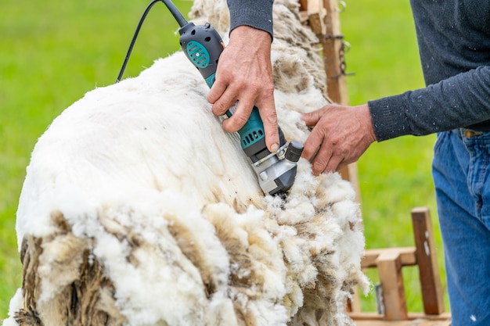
**Depth estimate for the ribbed cuff at (x=388, y=118), please.
(a) 1.46 m
(b) 3.07 m
(c) 0.70 m**
(a)

**Does the wooden plank at (x=427, y=261) stretch wider than 0.07 m?
(a) Yes
(b) No**
(b)

**How big is the wooden plank at (x=427, y=261) along its longest side?
(a) 0.12 m
(b) 0.42 m
(c) 0.22 m**
(c)

**Please estimate how far the wooden plank at (x=427, y=261) lies from the ribbed cuff at (x=388, y=118).
(a) 0.19 m
(b) 0.36 m
(c) 0.71 m**
(c)

